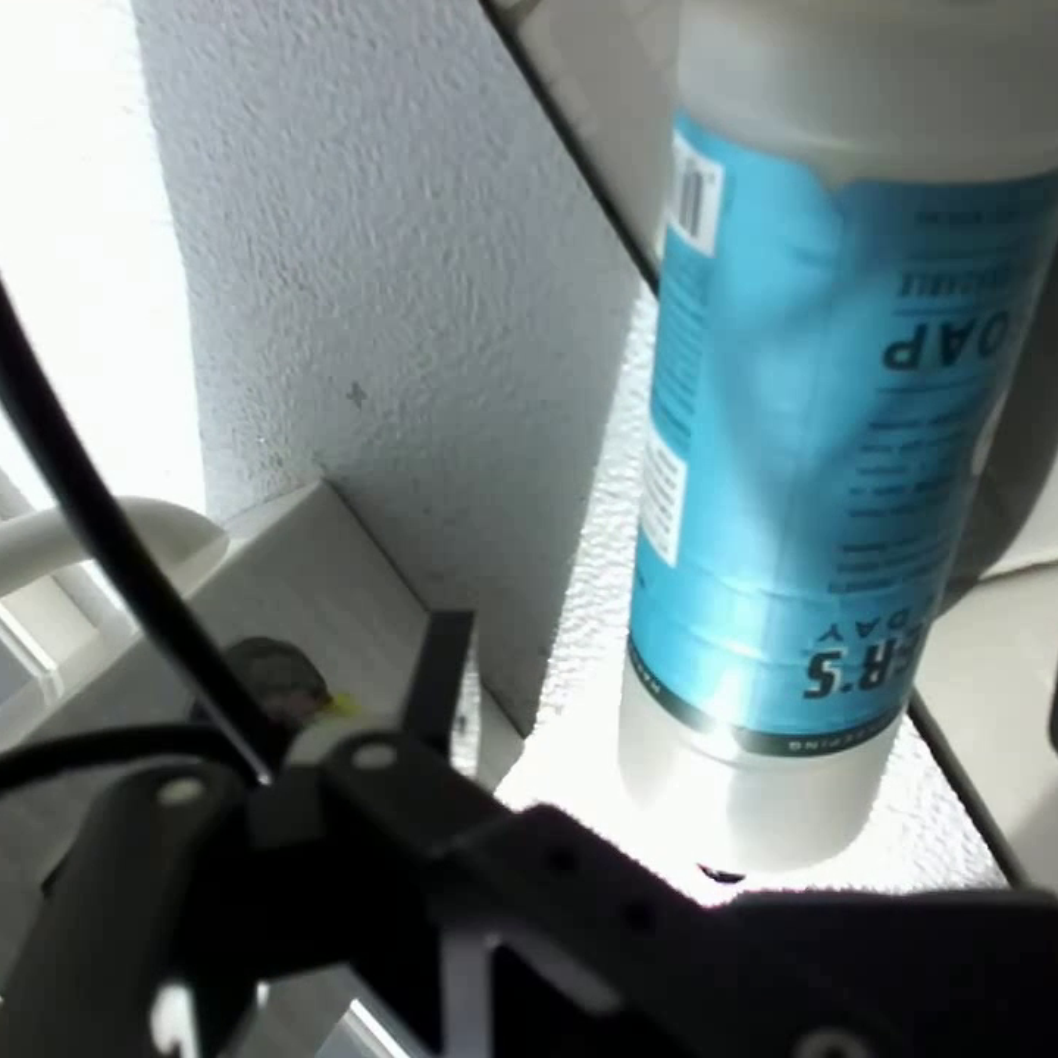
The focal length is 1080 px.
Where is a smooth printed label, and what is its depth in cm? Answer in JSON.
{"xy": [847, 296], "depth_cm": 15.3}
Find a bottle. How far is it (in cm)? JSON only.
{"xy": [885, 119], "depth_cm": 14.1}
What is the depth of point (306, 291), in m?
0.286
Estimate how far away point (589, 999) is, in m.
0.079
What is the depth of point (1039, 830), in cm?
27.4
